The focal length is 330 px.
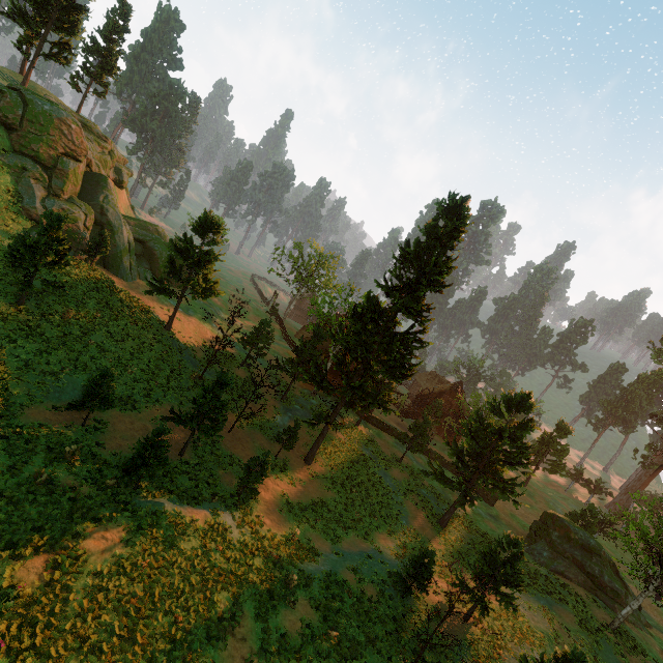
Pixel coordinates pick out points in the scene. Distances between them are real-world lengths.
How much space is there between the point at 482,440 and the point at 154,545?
24.7 m

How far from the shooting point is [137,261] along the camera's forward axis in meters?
40.5

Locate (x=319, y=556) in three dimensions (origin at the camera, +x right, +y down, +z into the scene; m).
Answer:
(-0.73, 13.78, 20.28)

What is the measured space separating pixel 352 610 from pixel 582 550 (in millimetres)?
25037

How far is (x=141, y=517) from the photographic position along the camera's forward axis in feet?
47.3

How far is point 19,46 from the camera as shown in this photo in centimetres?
3166

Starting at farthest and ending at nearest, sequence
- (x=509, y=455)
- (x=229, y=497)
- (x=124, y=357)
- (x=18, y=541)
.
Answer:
(x=509, y=455), (x=124, y=357), (x=229, y=497), (x=18, y=541)

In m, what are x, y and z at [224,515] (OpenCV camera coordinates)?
(-5.91, 10.13, 18.27)

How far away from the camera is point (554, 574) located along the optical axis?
2841 cm

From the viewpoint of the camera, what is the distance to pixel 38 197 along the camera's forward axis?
27.8 meters

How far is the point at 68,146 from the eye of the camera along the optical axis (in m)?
29.0

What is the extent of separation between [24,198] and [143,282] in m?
12.6

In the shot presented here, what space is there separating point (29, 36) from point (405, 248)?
45.5 metres

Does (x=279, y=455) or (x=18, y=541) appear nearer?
(x=18, y=541)

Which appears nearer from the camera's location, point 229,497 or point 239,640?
point 239,640

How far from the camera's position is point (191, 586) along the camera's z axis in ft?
43.6

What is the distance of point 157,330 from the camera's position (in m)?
29.7

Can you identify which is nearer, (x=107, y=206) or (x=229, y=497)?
(x=229, y=497)

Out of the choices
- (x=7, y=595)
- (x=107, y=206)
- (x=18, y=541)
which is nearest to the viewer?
(x=7, y=595)

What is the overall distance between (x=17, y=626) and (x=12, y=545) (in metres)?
2.50

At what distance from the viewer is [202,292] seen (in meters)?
30.9

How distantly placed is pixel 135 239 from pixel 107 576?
3850 centimetres

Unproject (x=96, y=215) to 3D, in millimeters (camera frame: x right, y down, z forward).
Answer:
(-23513, -11575, 33219)
